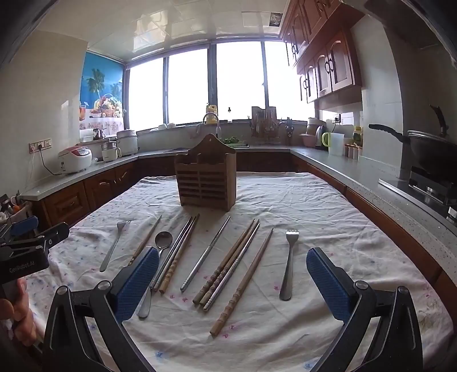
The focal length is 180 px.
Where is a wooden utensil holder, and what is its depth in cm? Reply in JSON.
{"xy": [205, 172], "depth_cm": 41.6}
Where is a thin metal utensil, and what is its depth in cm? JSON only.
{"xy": [202, 259], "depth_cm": 26.2}
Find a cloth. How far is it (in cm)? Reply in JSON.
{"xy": [268, 333], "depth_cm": 13.8}
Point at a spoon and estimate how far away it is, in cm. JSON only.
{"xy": [164, 239], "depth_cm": 29.8}
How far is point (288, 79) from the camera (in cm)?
178.7
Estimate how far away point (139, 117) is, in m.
2.115
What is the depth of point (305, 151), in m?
1.245
